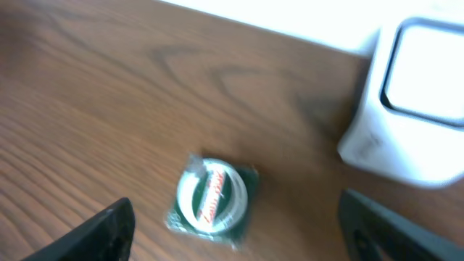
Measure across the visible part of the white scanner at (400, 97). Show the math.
Real size ~ 14.2 cm
Opposite edges: (400, 19), (400, 181)
Size in pixels = 181 - 19 = 162 px
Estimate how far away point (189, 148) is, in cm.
24.1
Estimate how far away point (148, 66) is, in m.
0.30
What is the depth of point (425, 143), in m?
0.17
